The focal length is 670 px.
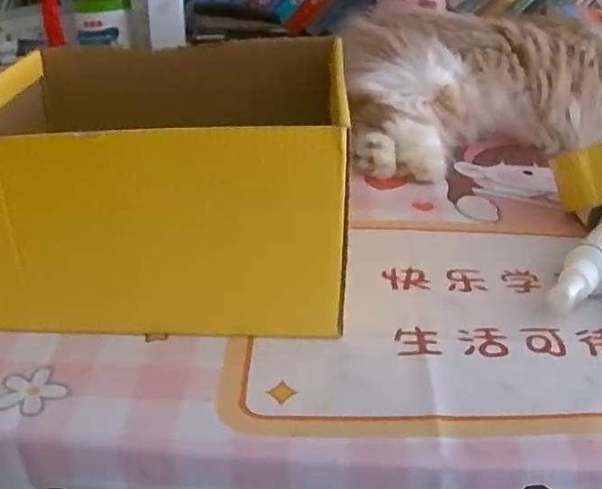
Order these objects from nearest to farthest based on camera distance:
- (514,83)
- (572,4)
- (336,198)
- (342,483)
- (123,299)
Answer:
(342,483) → (336,198) → (123,299) → (514,83) → (572,4)

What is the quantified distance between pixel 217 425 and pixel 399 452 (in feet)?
0.27

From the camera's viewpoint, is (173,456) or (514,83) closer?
(173,456)

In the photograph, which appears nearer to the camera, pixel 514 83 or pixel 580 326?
pixel 580 326

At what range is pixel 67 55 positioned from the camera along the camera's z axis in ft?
1.59

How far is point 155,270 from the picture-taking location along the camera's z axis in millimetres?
332

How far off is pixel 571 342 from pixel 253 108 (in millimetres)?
283

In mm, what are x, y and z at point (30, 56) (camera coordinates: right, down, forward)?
(-201, -145, 462)

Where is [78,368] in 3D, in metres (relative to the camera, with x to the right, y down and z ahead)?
(-0.115, 0.062, 0.328)

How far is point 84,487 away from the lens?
0.29 metres

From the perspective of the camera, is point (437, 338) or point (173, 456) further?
point (437, 338)

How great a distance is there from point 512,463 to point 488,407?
0.04 metres

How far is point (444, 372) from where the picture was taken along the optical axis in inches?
12.97

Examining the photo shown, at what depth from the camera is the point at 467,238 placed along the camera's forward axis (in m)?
0.46

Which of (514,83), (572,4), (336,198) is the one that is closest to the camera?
(336,198)

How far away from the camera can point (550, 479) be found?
0.899ft

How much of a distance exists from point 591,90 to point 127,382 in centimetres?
50.0

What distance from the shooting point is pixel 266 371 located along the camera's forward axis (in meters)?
0.33

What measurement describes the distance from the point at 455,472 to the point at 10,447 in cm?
20.7

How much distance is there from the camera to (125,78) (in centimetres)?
49.2

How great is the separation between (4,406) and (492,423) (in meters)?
0.24

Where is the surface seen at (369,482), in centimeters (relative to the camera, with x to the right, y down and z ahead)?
(3.0, 10.3, 27.9)

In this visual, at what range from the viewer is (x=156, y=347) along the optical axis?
0.34m
